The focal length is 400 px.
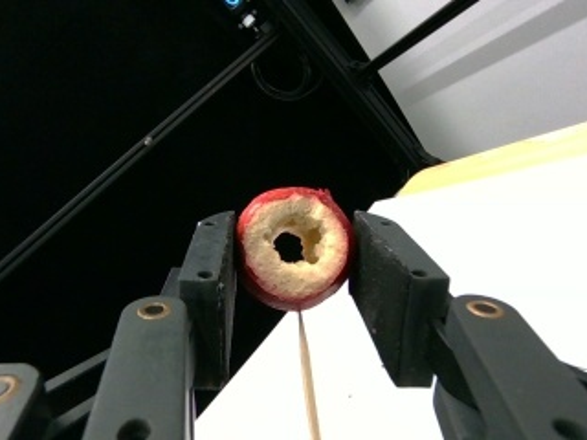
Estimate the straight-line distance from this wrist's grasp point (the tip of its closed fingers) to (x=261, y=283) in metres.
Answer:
0.020

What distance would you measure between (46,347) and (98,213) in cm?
41.0

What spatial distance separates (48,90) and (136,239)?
50.8cm

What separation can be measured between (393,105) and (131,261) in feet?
3.857

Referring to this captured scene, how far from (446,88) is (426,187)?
48.43 inches

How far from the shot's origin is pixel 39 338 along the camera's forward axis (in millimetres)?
1072

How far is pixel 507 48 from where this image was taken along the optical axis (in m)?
1.433

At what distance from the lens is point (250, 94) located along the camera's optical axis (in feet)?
4.702

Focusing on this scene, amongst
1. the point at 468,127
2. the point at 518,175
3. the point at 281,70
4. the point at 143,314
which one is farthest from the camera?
the point at 468,127

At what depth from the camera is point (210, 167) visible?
134.7 cm

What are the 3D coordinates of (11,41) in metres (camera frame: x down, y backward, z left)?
(-0.514, -1.069, 0.807)

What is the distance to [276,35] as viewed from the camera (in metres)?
1.431

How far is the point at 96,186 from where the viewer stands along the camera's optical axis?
1147 millimetres

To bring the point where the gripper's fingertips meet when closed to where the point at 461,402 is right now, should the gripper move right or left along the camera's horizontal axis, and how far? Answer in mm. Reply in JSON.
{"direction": "right", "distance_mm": 28}

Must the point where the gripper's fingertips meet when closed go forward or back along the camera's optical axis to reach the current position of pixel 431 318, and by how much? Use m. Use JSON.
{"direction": "back", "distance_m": 0.036}

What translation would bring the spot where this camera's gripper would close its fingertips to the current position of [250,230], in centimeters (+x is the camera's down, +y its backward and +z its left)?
(-0.4, 1.3, 1.0)

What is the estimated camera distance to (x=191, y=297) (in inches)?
2.84

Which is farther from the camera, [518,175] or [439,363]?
[518,175]

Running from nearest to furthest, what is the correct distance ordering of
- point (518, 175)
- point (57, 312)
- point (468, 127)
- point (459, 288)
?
1. point (459, 288)
2. point (518, 175)
3. point (57, 312)
4. point (468, 127)

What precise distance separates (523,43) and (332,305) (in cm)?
134.7

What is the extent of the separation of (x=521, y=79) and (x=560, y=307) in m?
1.448

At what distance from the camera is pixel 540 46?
1372mm

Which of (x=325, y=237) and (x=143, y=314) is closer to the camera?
(x=143, y=314)

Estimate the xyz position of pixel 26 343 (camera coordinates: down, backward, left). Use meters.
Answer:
(0.349, -1.056, 0.751)

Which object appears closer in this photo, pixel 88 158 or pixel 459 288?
pixel 459 288

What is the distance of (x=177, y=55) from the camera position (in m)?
1.304

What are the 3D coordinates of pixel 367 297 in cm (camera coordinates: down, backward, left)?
(1.8, -9.5, -1.7)
